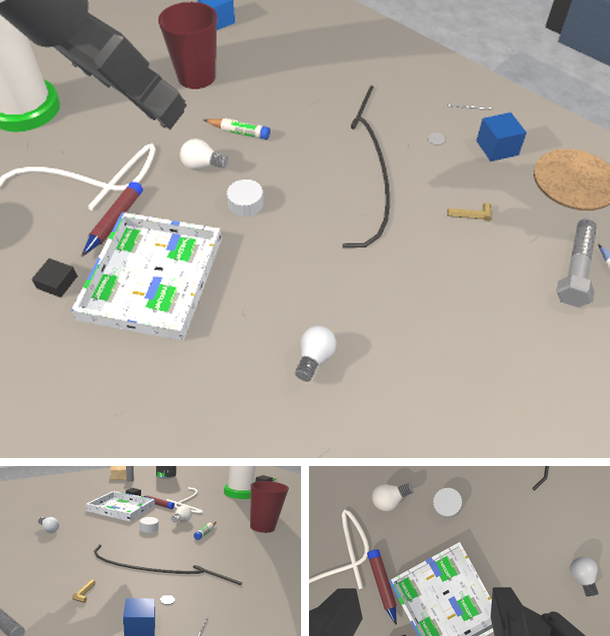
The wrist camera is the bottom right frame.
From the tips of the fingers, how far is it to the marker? About 22.6 centimeters.
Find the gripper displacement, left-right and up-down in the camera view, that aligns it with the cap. Move the gripper 0.5 centimeters to the right and 0.0 centimeters up.
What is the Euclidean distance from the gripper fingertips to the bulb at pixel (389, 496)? The fingertips are 23.2 centimeters from the bulb at pixel (389, 496).
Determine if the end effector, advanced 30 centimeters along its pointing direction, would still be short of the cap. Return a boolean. False
